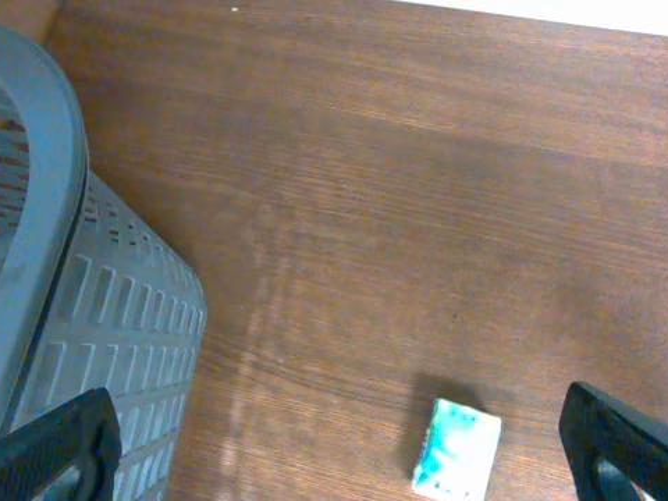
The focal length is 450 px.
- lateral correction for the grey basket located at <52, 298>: Left
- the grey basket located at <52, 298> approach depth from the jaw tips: 0.060 m
